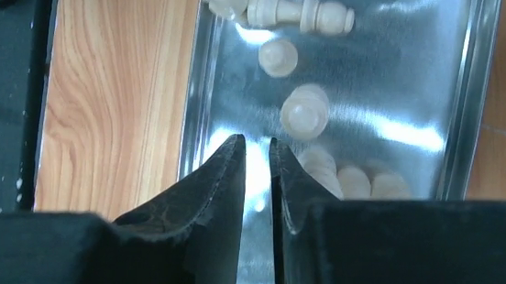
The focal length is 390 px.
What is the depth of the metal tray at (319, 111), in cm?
17.0
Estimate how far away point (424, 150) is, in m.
0.169
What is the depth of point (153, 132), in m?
0.185
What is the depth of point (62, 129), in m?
0.190
